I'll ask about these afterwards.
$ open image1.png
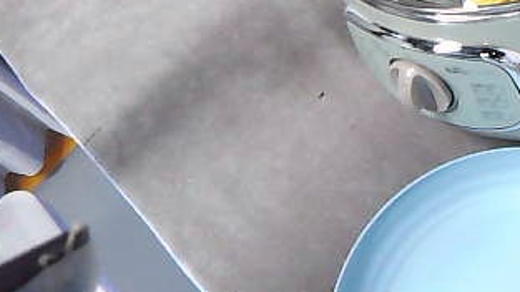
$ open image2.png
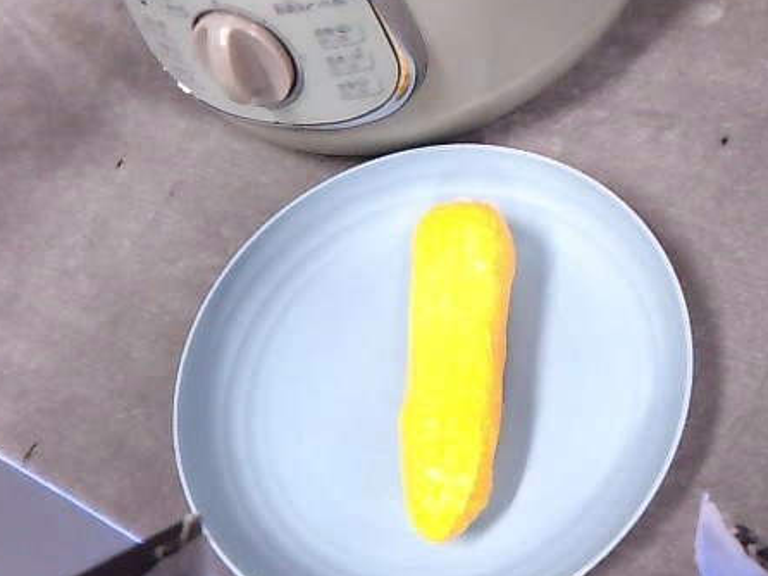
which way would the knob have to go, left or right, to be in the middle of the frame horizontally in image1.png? Left
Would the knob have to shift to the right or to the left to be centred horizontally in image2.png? Right
